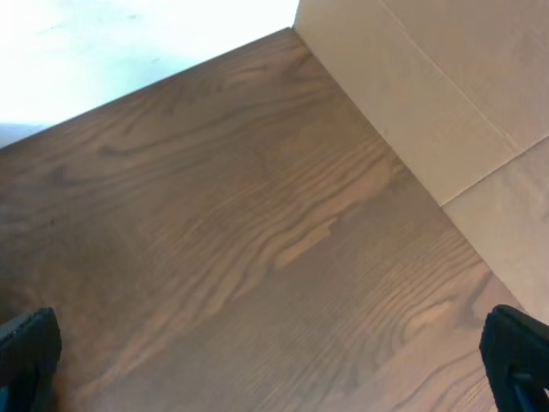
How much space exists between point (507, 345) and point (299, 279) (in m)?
0.43

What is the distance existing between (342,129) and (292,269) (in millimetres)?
248

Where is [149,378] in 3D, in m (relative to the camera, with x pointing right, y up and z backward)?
(-0.150, -0.207, -0.445)

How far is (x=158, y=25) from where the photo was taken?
50.0 cm

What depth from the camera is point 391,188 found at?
0.58 meters

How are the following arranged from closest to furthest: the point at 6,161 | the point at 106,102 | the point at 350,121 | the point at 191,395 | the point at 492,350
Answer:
the point at 492,350
the point at 191,395
the point at 6,161
the point at 106,102
the point at 350,121

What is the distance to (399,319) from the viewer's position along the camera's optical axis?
511mm

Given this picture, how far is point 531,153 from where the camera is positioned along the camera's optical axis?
41.5 centimetres

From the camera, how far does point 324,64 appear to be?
64.3cm

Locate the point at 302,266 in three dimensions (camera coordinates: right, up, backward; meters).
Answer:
(0.040, -0.084, -0.519)

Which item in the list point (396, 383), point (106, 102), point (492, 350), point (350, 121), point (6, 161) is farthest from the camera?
point (350, 121)

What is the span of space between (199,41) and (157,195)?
9.77 inches

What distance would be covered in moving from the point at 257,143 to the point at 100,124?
237 mm

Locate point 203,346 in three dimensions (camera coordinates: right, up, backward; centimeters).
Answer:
(-8.9, -17.6, -46.6)

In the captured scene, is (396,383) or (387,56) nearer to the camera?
(396,383)

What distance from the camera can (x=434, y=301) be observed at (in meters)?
0.53

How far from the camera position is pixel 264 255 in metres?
0.52

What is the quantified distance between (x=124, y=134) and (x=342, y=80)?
36.3 centimetres

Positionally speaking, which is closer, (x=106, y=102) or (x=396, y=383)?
(x=396, y=383)

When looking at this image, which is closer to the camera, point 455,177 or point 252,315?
point 252,315

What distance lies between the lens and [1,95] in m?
0.45

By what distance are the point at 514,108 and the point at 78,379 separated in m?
0.59

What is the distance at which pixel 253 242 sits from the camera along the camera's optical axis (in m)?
0.52
